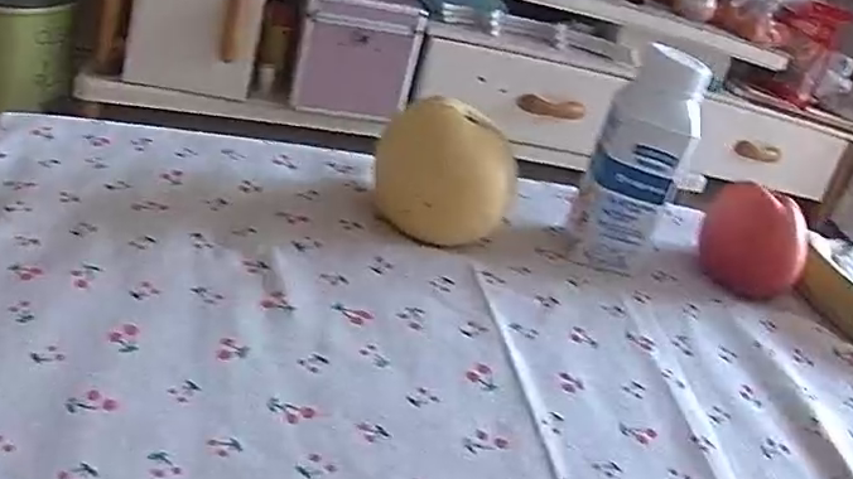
Imagine a barrier running down the right edge of the frame. Which would be nearer to it sideways, the red apple or the yellow pear? Answer: the red apple
After turning the printed photo 180 degrees, which side of the red apple is the yellow pear on, left or right? Answer: right
